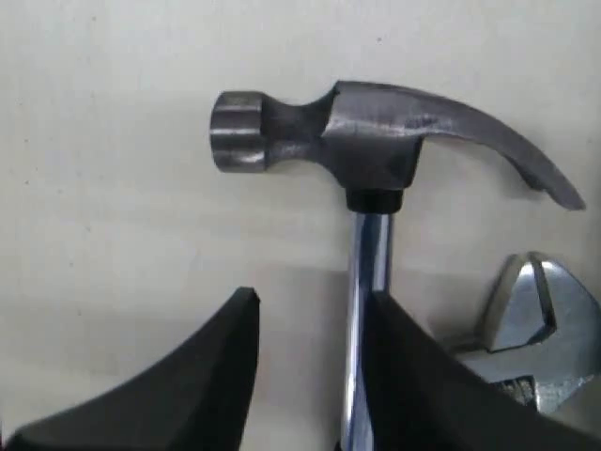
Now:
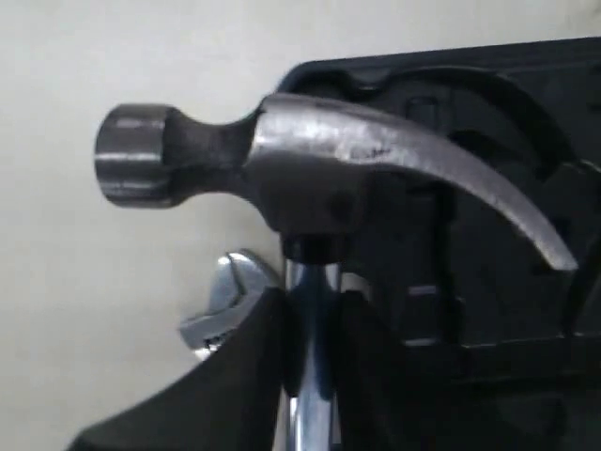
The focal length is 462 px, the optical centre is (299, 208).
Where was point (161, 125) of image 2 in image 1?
moved
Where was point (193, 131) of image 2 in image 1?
moved
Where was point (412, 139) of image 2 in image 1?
moved
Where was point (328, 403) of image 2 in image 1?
moved
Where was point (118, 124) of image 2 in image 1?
moved
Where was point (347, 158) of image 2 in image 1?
moved
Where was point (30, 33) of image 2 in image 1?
out of view
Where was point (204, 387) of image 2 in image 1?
on the gripper
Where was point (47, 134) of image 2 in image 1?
[256, 41]
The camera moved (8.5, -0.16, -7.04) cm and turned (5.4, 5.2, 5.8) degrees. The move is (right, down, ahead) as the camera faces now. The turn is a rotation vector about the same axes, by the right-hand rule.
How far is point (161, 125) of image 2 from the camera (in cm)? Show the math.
In image 1: it moved, so can't triangulate
Depth ≈ 9.3 cm
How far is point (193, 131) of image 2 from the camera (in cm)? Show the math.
In image 1: it moved, so can't triangulate
Depth ≈ 9.7 cm
